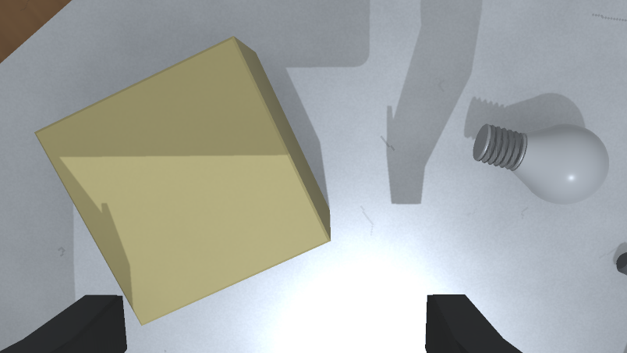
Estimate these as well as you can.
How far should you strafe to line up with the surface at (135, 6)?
Something like 4.8 centimeters left.
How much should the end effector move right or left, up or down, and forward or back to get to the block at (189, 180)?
About 2.2 centimeters left, 3.4 centimeters up and 0.9 centimeters forward.
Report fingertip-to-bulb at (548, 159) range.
Around 8.9 centimeters, I'd say.
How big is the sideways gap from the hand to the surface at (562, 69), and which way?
Around 8.8 centimeters right.
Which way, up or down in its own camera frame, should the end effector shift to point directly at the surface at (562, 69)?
Up from the camera's view.
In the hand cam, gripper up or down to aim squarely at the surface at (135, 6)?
Up from the camera's view.
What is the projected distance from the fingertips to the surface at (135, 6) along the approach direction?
Roughly 5.1 centimeters ahead of the tips.
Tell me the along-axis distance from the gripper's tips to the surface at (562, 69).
Around 5.1 centimeters forward.
